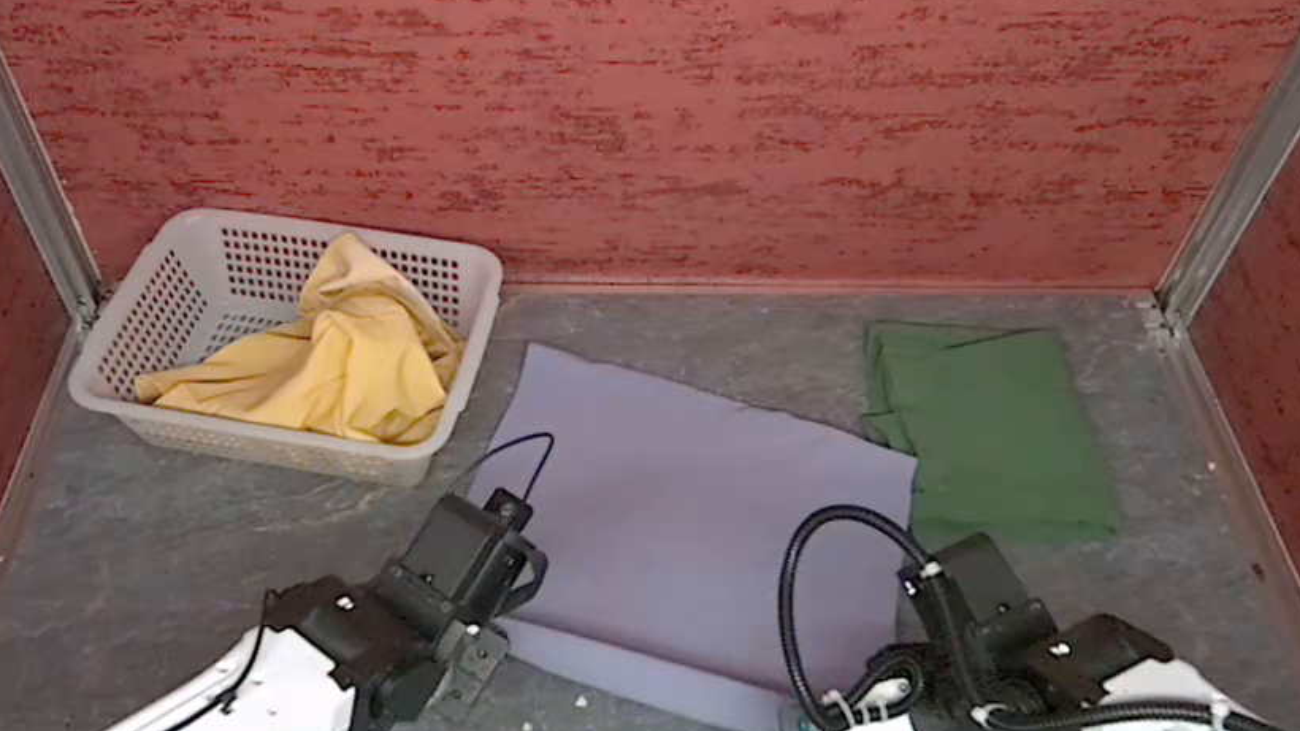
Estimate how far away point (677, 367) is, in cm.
118.6
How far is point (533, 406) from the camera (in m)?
1.15
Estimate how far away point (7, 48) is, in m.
1.06
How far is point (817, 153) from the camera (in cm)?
114.1
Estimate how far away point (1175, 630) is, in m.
1.00
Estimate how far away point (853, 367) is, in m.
1.19
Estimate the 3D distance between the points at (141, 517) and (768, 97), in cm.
70.9
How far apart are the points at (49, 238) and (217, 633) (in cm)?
48.9
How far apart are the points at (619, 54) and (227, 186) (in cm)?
43.1
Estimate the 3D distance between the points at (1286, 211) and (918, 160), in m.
0.35
